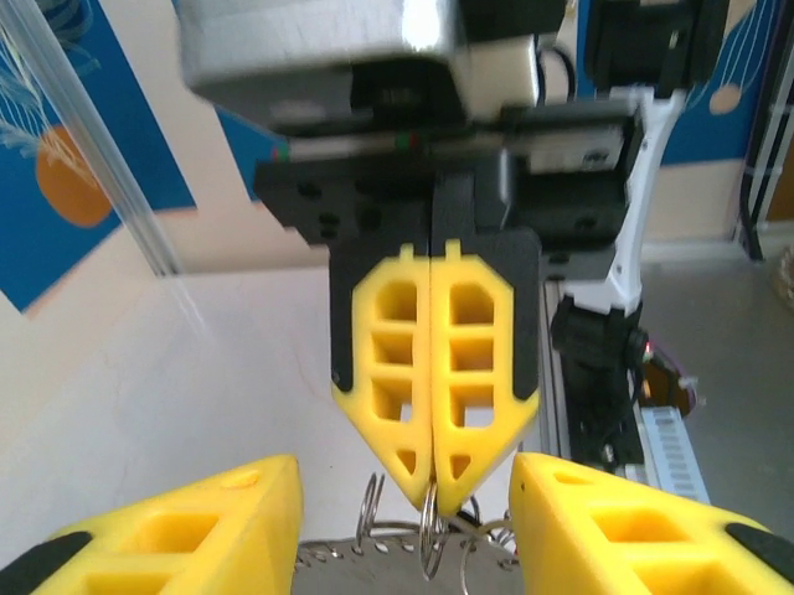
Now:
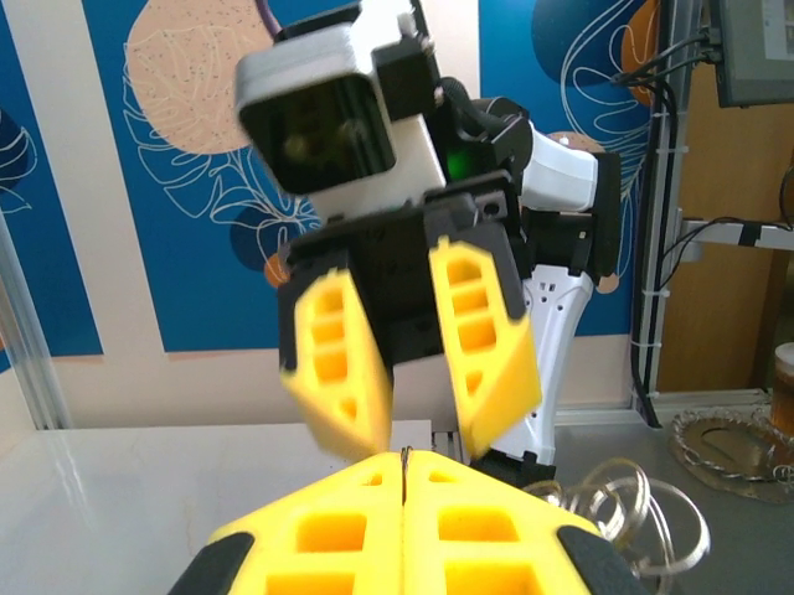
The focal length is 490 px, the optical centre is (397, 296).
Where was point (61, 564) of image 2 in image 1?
[204, 387]
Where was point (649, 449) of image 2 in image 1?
[746, 284]
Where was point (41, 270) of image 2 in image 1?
[125, 130]
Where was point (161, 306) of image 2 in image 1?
[242, 158]
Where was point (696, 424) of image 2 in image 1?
out of view
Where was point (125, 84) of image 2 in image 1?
out of view
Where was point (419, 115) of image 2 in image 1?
moved
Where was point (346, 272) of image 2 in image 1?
moved
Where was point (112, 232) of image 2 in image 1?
[181, 84]
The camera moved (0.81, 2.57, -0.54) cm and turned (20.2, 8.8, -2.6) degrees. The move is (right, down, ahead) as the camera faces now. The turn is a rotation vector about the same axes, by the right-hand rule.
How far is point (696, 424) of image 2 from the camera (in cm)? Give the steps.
Same point in image 1: out of view, so can't triangulate
Depth by eye ≈ 72.2 cm
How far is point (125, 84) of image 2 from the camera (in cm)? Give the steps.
Same point in image 1: out of view, so can't triangulate
Depth by eye ≈ 69.2 cm
